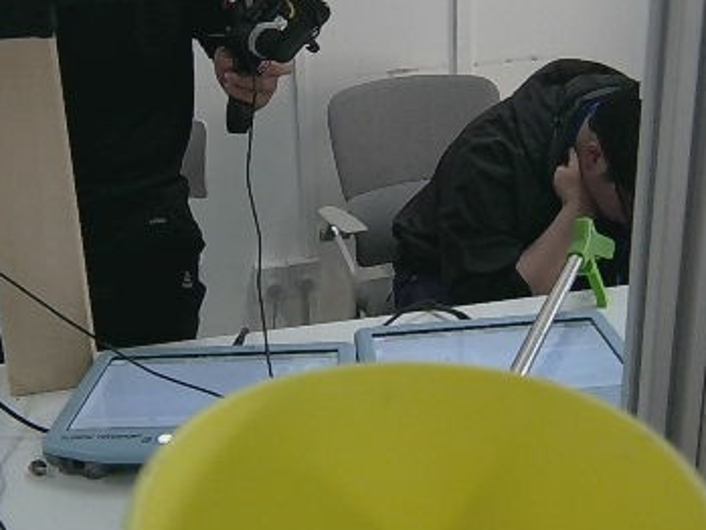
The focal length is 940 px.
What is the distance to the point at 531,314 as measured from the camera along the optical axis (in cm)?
113.8

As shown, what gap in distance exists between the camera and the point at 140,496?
0.378 ft

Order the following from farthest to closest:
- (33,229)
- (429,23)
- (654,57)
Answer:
(429,23) → (33,229) → (654,57)

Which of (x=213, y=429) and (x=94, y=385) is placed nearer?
(x=213, y=429)

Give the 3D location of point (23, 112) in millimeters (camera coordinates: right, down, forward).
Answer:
(-344, -159, 969)

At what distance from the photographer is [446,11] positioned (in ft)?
7.773

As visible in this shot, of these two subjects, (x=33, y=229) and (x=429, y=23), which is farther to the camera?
(x=429, y=23)

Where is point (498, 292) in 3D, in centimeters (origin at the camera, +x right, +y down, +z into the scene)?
(23.8, 4.4, 154.6)

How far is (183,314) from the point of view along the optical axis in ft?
4.581

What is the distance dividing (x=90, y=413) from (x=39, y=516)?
5.34 inches

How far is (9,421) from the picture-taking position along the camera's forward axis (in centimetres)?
101.9

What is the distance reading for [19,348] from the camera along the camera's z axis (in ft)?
3.450

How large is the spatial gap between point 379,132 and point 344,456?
2.056 meters

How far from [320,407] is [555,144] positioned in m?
1.442

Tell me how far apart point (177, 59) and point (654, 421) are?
1.002 meters

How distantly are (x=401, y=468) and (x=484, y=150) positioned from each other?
4.672 feet

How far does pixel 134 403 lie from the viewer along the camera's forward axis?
984 mm

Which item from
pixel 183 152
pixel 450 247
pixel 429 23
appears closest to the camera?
pixel 183 152

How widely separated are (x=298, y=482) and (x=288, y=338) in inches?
40.57

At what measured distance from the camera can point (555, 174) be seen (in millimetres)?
1535

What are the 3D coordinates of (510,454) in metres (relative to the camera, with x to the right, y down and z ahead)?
(0.023, 0.027, 0.138)

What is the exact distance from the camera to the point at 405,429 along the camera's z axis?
0.142 meters

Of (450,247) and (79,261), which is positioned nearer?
(79,261)
